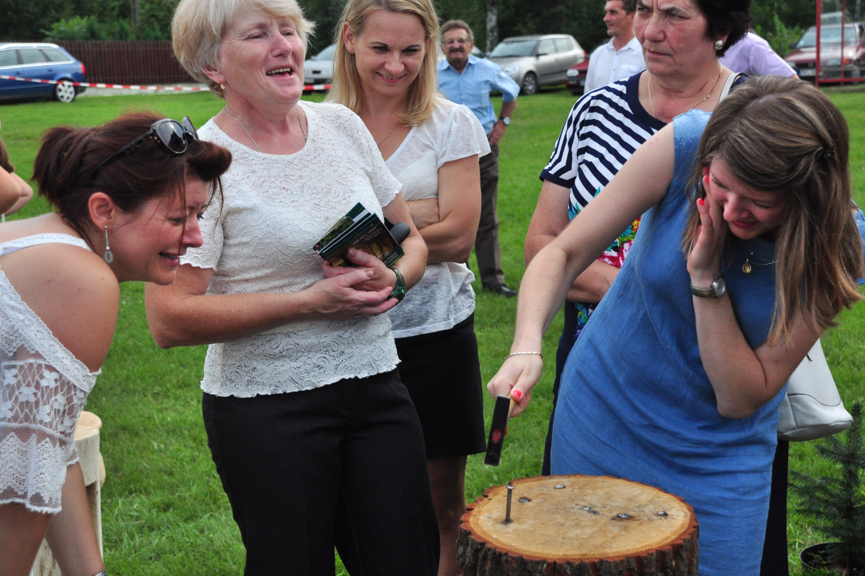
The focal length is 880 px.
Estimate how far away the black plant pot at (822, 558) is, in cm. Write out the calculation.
Endpoints: (799, 559), (842, 559)
True size: about 16.0 cm
Apparent size = 842 - 799 = 43 px
Depth = focal length * true size / apparent size = 880 * 16.0 / 43 = 327.4 cm
